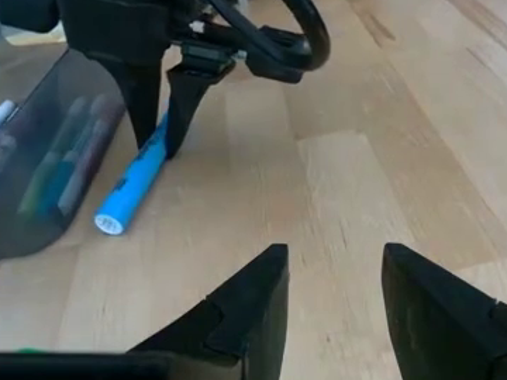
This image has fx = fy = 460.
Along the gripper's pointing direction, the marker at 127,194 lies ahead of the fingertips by 16 centimetres.
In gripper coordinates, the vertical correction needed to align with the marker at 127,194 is 5 centimetres down.
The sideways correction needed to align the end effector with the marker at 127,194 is 11 centimetres to the left.
